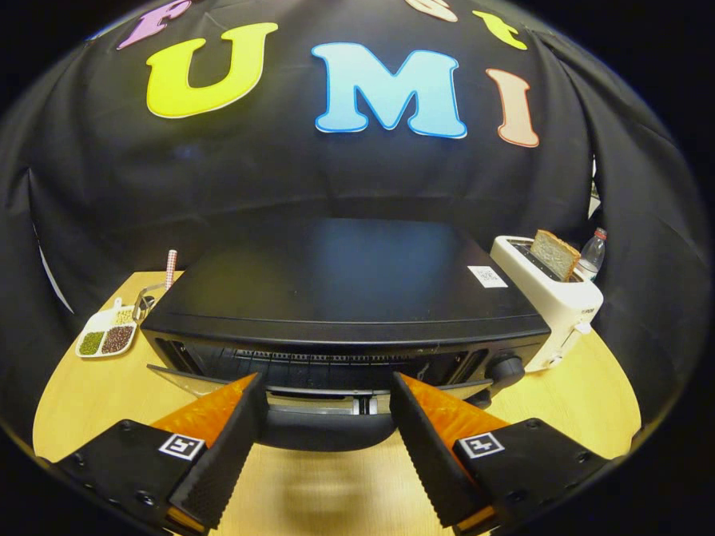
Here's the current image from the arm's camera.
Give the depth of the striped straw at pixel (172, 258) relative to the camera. The depth of the striped straw at pixel (172, 258) is 11.6 inches.
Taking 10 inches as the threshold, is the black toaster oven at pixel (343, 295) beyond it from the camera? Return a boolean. false
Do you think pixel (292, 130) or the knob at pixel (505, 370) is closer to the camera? Between the knob at pixel (505, 370) and pixel (292, 130), the nearer to the camera turns out to be the knob at pixel (505, 370).
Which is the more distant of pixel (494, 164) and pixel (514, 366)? Between pixel (494, 164) and pixel (514, 366), the one lying at greater depth is pixel (494, 164).
